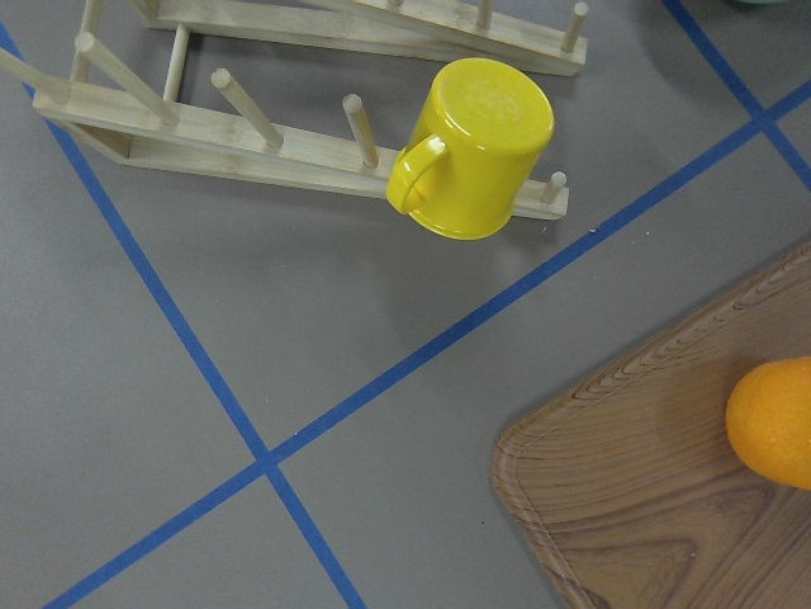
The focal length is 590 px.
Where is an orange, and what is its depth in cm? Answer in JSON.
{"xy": [769, 400], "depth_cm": 32.0}
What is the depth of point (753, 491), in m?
0.358
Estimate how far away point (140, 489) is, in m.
0.393
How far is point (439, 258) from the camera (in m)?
0.396
